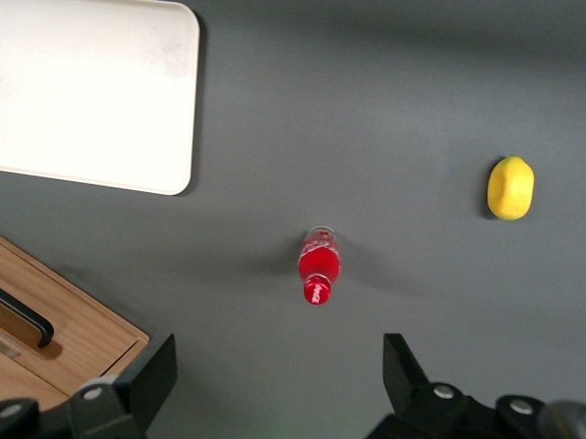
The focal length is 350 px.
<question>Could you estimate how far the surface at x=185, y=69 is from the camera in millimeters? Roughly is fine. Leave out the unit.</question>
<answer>503</answer>
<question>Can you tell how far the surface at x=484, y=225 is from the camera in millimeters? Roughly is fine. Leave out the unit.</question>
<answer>513</answer>
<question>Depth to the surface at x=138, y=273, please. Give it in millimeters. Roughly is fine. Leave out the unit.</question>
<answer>581</answer>
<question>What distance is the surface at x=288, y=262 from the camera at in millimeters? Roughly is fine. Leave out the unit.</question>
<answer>553</answer>
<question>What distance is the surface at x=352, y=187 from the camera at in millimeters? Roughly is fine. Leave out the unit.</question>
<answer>519</answer>
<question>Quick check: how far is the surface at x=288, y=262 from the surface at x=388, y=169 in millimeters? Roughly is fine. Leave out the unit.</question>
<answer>206</answer>
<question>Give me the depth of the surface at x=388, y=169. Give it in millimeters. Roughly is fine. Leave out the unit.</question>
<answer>509</answer>
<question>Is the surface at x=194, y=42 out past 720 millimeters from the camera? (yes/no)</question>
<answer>No.</answer>
